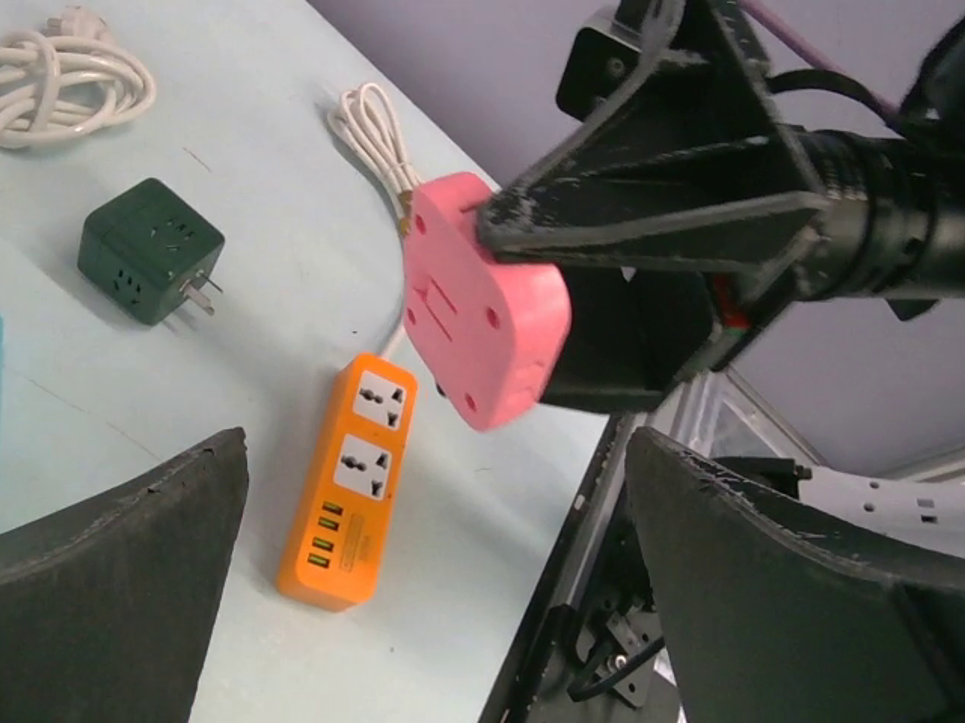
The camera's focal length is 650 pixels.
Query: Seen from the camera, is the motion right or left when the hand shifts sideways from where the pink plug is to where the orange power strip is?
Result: Left.
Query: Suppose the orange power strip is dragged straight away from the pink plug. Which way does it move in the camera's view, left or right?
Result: Left.
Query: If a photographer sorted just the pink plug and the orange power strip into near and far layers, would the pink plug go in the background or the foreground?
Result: The foreground.
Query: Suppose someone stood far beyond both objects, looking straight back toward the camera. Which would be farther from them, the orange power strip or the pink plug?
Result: The pink plug.
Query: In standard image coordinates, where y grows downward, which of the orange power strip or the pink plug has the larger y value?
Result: The orange power strip.
